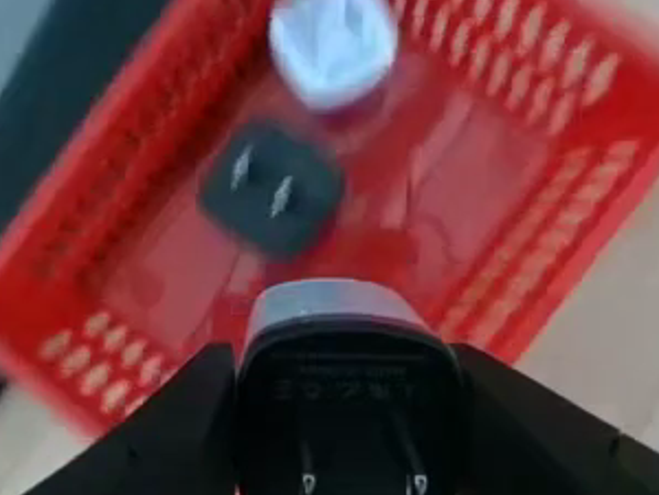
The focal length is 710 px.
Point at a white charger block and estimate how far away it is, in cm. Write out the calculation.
Location: (330, 36)
Edge pixels: (272, 60), (390, 16)
Size in pixels = sqrt((390 - 272)**2 + (60 - 16)**2) = 126 px
Physical size ~ 3.2 cm
Depth = focal length * physical size / size in pixels = 710 * 3.2 / 126 = 18.0 cm
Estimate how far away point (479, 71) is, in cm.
20.5
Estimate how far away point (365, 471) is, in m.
0.089
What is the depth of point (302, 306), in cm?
10.1
